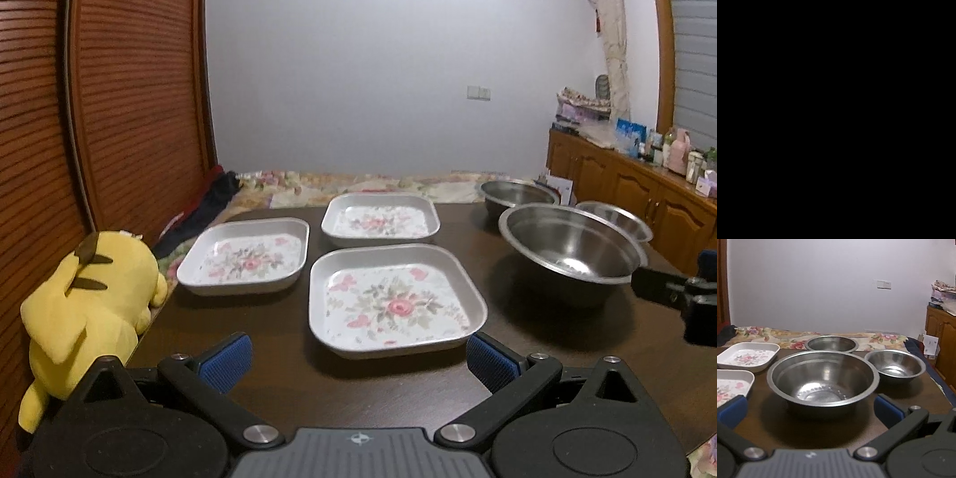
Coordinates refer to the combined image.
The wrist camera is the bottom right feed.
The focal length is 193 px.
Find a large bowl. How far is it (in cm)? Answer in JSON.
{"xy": [822, 379], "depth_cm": 34.9}
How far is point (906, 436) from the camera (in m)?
0.065
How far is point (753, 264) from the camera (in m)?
2.038
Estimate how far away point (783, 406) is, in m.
0.296
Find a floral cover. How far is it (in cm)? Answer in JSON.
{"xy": [784, 334], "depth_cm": 151.3}
